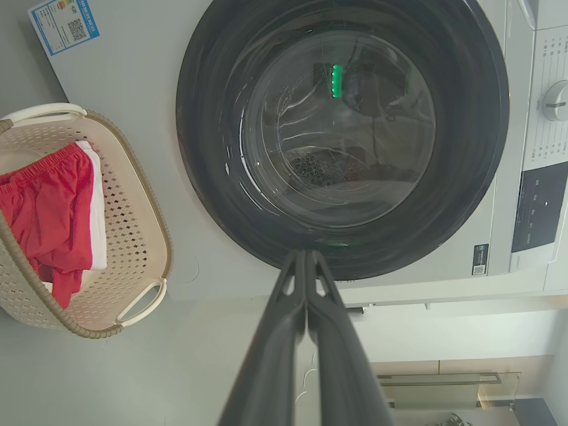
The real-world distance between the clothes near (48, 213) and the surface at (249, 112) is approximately 30 cm.
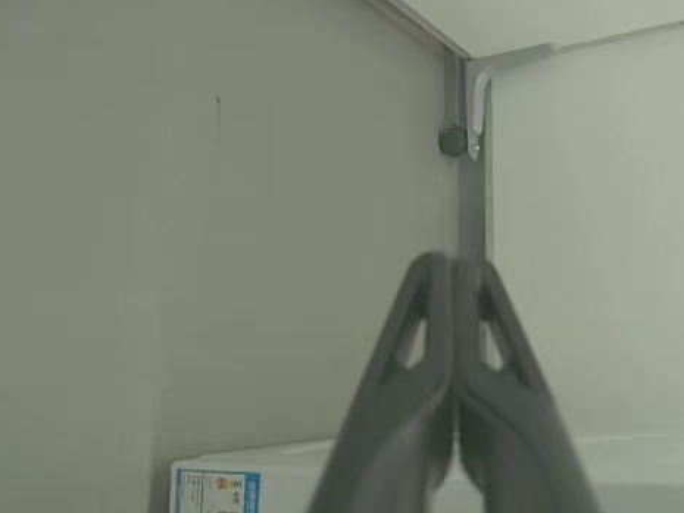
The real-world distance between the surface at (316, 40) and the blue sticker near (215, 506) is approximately 53 cm.
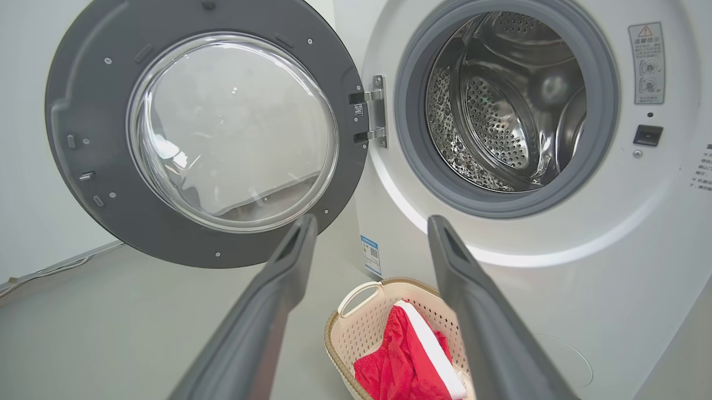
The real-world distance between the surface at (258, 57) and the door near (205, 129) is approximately 11 cm.
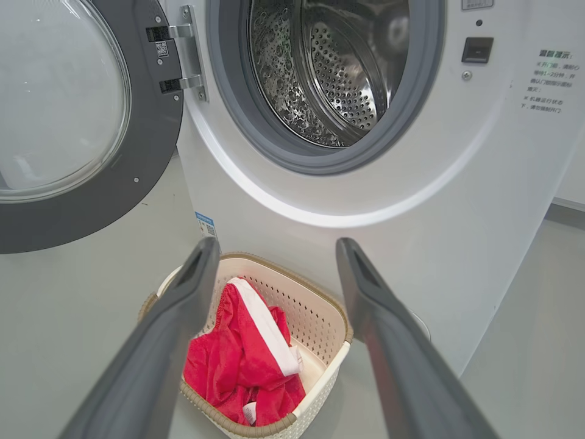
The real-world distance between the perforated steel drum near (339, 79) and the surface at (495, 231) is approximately 47 cm.
